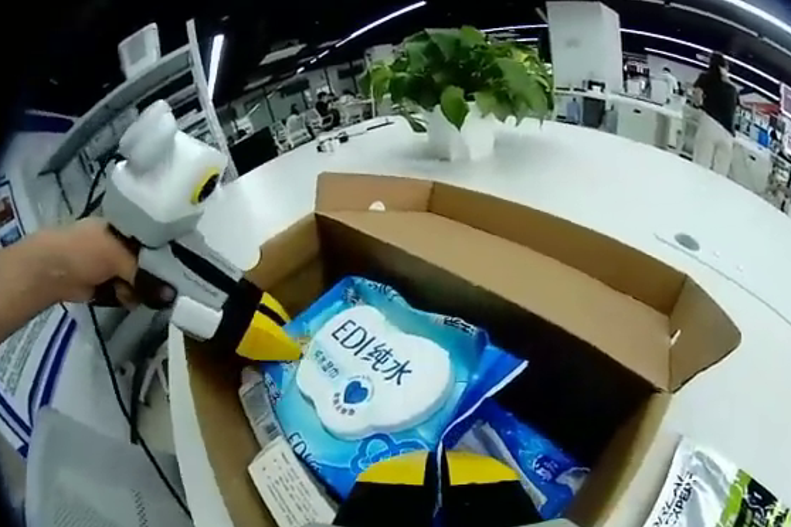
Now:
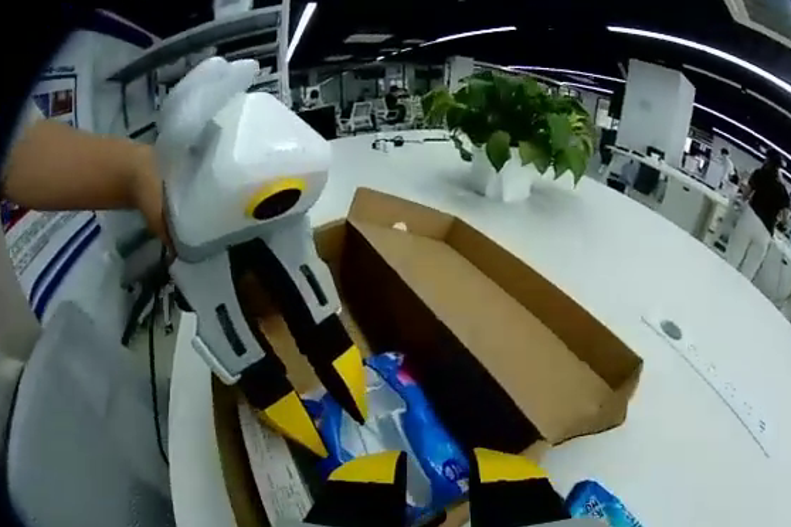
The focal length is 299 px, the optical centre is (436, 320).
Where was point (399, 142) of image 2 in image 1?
[343, 138]
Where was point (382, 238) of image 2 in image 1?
[362, 220]
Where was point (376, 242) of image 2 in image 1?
[358, 224]
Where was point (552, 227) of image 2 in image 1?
[530, 172]
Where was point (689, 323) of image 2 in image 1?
[700, 233]
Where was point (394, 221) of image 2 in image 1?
[369, 202]
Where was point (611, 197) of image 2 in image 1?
[577, 132]
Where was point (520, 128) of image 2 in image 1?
[467, 83]
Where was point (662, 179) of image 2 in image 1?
[608, 108]
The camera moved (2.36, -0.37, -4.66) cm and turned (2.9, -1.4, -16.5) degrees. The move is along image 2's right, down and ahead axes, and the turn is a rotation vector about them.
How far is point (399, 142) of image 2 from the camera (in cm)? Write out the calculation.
Match in image 1: (343, 138)
Lens distortion: too large to triangulate
Estimated depth: about 105.1 cm
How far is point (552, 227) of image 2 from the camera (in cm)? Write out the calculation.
Match in image 1: (530, 172)
Lens distortion: too large to triangulate
Estimated depth: about 51.9 cm
